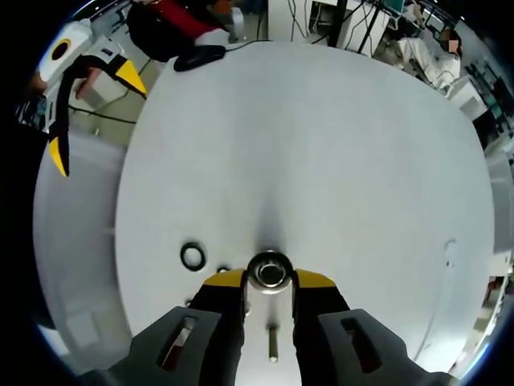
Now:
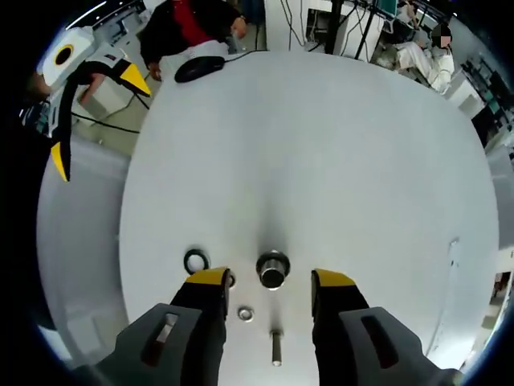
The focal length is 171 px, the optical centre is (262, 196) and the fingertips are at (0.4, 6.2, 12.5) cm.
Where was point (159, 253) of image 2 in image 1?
[156, 247]
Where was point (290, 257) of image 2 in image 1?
[288, 255]
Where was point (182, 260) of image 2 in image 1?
[178, 254]
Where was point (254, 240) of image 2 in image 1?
[251, 235]
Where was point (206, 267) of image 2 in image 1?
[203, 261]
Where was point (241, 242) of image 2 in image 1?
[238, 236]
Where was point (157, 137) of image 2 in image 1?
[155, 127]
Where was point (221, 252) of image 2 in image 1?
[217, 246]
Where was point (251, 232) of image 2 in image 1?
[248, 227]
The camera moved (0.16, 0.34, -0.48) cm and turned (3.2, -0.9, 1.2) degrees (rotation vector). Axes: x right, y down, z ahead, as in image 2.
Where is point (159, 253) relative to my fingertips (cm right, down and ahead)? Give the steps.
Match in image 1: (156, 247)
Lens distortion: too large to triangulate
Estimated depth ≈ 18.5 cm
Right of the camera ≈ -13.5 cm
Down from the camera ≈ 7.5 cm
Offset = (right, down, depth) − fingertips = (-13.5, 7.5, 18.5) − (0.4, 6.2, 12.5) = (-13.9, 1.3, 6.0) cm
Would closing now pinch that exact spot? no
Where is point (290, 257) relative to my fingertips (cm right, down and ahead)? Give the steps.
Match in image 1: (288, 255)
Lens distortion: small
Without the rotation = (288, 255) rotated by (-3.2, 0.9, -1.2) degrees = (293, 265)
Disparity in y = 265 − 257 = 8 px, too small to triangulate
Estimated depth ≈ 17.6 cm
Right of the camera ≈ 3.0 cm
Down from the camera ≈ 6.6 cm
Offset = (right, down, depth) − fingertips = (3.0, 6.6, 17.6) − (0.4, 6.2, 12.5) = (2.6, 0.4, 5.1) cm
Would closing now pinch that exact spot? no
